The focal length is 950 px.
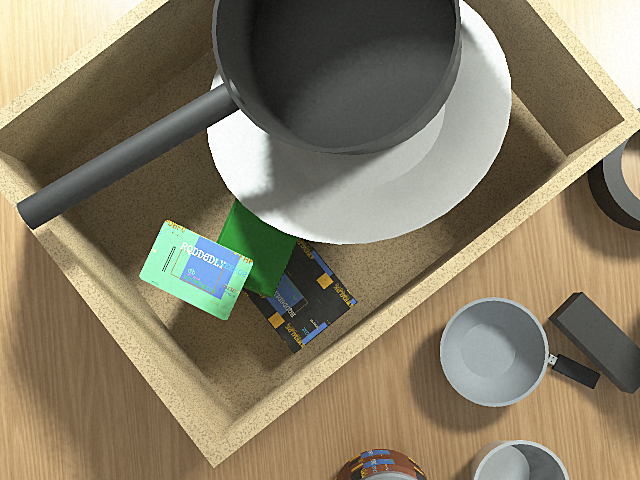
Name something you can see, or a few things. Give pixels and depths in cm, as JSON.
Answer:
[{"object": "plug", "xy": [574, 370], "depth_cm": 84.3}, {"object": "card", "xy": [196, 269], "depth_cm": 78.5}]

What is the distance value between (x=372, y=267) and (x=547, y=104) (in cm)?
20.7

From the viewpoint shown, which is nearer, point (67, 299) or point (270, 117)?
point (270, 117)

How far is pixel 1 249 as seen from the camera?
33.82 inches

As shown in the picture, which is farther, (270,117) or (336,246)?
(336,246)

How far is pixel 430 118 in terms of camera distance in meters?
0.708

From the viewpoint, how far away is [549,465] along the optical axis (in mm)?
785

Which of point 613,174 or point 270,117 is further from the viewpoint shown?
point 613,174

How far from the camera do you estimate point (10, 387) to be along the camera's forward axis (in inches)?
33.47

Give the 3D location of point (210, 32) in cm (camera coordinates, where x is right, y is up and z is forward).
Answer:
(-9.5, 18.0, 82.8)

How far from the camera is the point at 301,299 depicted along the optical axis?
2.705 ft

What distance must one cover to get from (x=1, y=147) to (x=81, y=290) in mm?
135

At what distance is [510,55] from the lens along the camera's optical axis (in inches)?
31.85

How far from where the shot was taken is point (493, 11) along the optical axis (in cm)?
77.4

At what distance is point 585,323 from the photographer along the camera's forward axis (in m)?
0.822

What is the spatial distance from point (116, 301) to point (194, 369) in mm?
129

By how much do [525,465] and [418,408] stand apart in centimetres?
10.6

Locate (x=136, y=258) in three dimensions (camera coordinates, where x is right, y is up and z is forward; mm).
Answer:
(-164, -17, 855)
